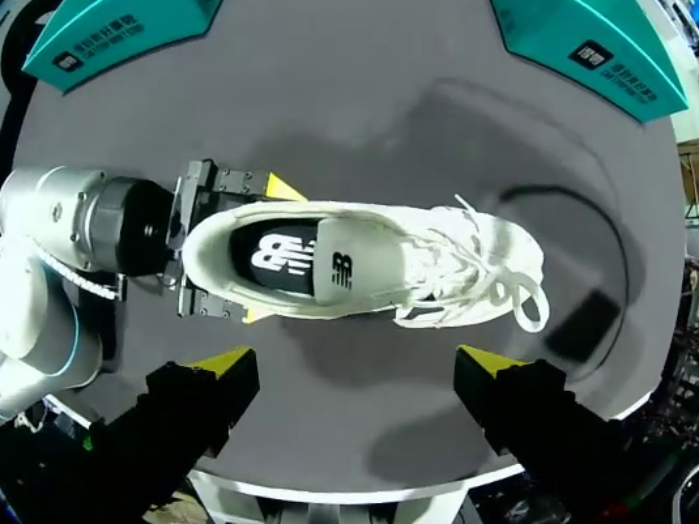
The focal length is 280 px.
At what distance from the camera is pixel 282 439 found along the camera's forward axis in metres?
0.277

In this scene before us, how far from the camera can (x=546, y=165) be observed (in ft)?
0.829

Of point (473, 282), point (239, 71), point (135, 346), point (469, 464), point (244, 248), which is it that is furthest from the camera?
point (469, 464)

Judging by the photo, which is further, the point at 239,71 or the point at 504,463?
the point at 504,463

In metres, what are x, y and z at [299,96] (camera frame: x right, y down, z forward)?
(-0.052, -0.170, 0.245)

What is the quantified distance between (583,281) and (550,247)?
0.083 metres

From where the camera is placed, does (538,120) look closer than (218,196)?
No

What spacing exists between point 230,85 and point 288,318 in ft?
0.857

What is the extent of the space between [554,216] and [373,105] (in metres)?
0.243

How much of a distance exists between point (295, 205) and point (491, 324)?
23.8 centimetres

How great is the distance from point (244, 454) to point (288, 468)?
0.194ft

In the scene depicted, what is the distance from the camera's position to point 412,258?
0.588 ft

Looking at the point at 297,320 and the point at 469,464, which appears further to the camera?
the point at 469,464

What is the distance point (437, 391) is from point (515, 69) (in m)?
0.405

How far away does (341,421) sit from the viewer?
0.903ft

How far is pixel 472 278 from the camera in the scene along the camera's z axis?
18.9 cm

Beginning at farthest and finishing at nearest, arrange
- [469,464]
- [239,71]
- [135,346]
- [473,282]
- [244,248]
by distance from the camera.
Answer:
[469,464], [135,346], [239,71], [244,248], [473,282]

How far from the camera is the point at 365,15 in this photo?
0.235 meters

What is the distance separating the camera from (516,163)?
253mm

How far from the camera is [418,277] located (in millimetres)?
182

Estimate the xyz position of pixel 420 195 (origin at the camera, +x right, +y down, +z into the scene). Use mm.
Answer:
(68, -64, 255)

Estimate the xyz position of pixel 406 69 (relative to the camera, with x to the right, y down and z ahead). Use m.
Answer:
(0.061, -0.208, 0.243)

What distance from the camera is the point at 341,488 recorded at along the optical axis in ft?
0.945
